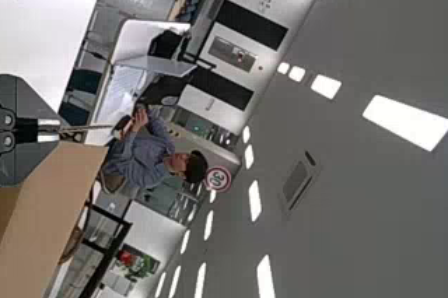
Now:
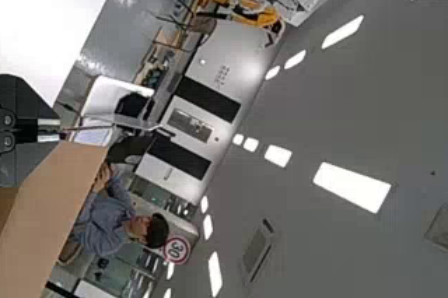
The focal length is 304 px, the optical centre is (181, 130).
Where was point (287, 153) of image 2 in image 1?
[336, 83]
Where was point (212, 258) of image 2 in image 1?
[252, 186]
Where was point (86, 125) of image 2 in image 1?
[118, 71]
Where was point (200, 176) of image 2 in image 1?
[243, 107]
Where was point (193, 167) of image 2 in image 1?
[235, 97]
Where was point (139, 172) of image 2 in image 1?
[181, 104]
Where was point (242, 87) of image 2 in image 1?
[290, 9]
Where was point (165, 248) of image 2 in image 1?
[207, 177]
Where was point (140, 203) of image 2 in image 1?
[183, 134]
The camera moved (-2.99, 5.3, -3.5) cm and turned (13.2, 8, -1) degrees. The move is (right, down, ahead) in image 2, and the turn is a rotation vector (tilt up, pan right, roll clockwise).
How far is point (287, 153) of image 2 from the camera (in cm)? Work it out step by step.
In image 1: (336, 83)
Lens distortion: small
Corrected for the turn = (336, 83) rotated by (-13.2, -8, 1) degrees = (285, 156)
Parallax in y = 156 - 153 = 3 px, too small to triangulate
Depth by eye: about 491.2 cm
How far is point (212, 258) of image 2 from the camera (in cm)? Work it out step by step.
In image 1: (252, 186)
Lens distortion: small
Corrected for the turn = (252, 186) rotated by (-13.2, -8, 1) degrees = (210, 262)
Parallax in y = 262 - 258 = 4 px, too small to triangulate
Depth by eye: about 595.1 cm
